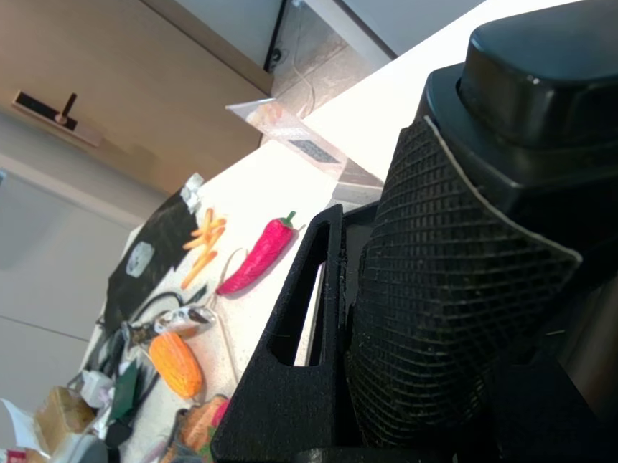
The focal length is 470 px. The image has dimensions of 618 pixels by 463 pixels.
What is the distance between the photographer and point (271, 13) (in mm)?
3617

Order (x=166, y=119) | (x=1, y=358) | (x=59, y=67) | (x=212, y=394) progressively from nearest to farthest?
1. (x=212, y=394)
2. (x=1, y=358)
3. (x=59, y=67)
4. (x=166, y=119)

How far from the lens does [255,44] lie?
11.144 ft

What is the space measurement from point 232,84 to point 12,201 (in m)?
1.547

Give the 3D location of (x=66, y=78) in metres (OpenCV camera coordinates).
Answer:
(-1.114, -0.706, 2.265)

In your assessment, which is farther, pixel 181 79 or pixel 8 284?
pixel 181 79

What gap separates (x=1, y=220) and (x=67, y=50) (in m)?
0.956

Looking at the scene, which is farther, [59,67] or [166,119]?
[166,119]

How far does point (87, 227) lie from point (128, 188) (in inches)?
17.23

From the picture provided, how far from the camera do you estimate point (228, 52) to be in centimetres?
305.0

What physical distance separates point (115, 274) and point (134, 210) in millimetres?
1426

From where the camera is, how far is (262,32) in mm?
3495

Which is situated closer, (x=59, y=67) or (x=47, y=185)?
(x=47, y=185)

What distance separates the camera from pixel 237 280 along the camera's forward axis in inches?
23.95

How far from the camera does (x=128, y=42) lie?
8.376 ft

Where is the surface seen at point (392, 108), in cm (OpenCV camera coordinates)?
(10.1, -14.7, 55.7)

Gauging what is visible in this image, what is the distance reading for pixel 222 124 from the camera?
2851 millimetres

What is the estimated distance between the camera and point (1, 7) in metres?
2.140

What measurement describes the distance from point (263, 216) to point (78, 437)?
0.439m

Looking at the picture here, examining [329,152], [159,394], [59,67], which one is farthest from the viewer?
[59,67]

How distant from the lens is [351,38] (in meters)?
1.878

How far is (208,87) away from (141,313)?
2.279 metres

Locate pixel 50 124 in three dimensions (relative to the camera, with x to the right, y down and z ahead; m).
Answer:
(-1.133, -0.471, 2.159)
